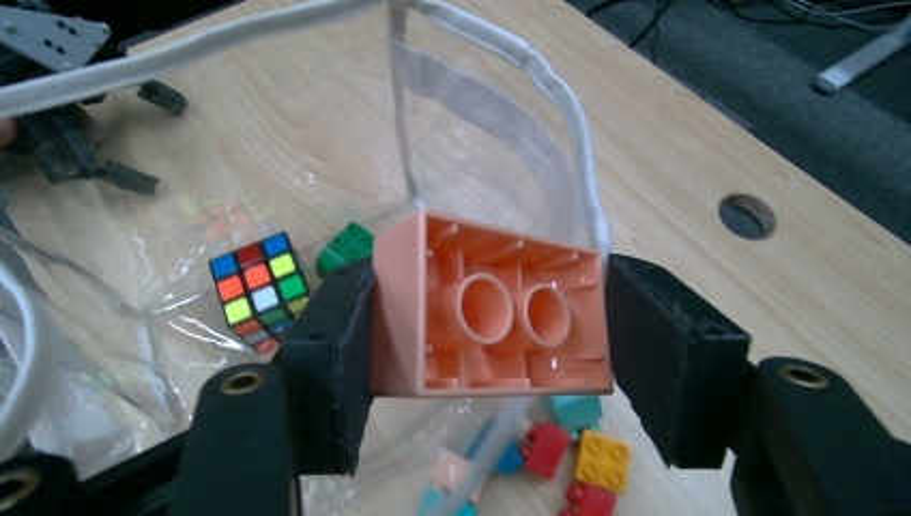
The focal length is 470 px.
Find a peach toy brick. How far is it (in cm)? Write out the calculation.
Pixel: (490, 325)
Edge pixels: (492, 226), (492, 394)
Span in pixels = 394 - 226 = 168 px
Actual span ≈ 3.2 cm
Distance = focal length * actual span / span in pixels = 470 * 3.2 / 168 = 9.0 cm
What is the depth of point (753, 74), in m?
1.437
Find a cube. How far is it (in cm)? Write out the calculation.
Pixel: (256, 274)
Edge pixels: (225, 311), (305, 279)
Span in pixels = sqrt((305 - 225)^2 + (311 - 279)^2) = 86 px
Actual span ≈ 5.4 cm
Distance = focal length * actual span / span in pixels = 470 * 5.4 / 86 = 29.5 cm
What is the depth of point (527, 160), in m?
0.249
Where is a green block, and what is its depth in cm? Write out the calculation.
Pixel: (349, 248)
Edge pixels: (318, 257), (372, 235)
Span in pixels = sqrt((372 - 318)^2 + (257 - 235)^2) = 58 px
Actual span ≈ 4.5 cm
Distance = focal length * actual span / span in pixels = 470 * 4.5 / 58 = 36.5 cm
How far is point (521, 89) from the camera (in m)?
0.482
